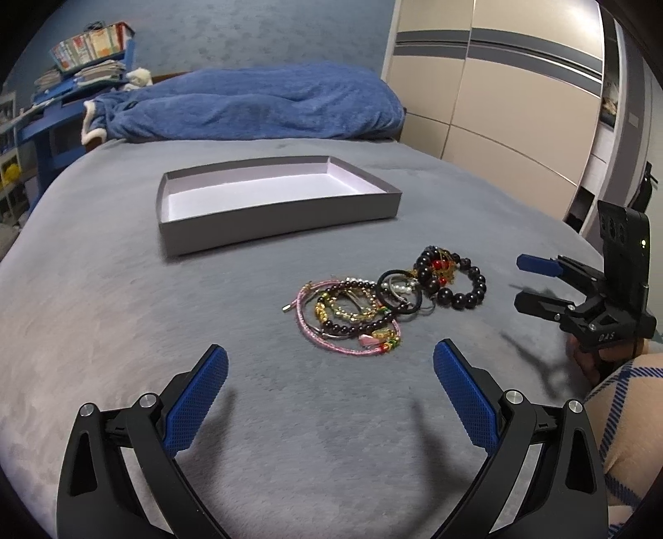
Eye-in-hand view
Question: Checking: how far is pixel (516, 333) from my camera right now? [inches] Answer in a sentence.
Answer: The z-distance from the camera to pixel (516, 333) is 7.4 inches.

Question: How far would I have to move to get from pixel (403, 456) to pixel (312, 342) in a straight line? [inches] Answer in a sentence.
Answer: Between pixel (403, 456) and pixel (312, 342), the distance is 3.6 inches.

Question: closer to camera: pixel (312, 342) or pixel (218, 443)? Answer in a sentence.
Answer: Between pixel (312, 342) and pixel (218, 443), the one that comes first in depth is pixel (218, 443).

Question: Give the depth of pixel (353, 224) relative to the camera. [inches] Answer in a sentence.
Answer: The camera is separated from pixel (353, 224) by 12.0 inches.

Question: Which object lies further away from the lens, pixel (162, 204) or pixel (403, 456)? Answer in a sentence.
Answer: Between pixel (162, 204) and pixel (403, 456), the more distant from the lens is pixel (162, 204).

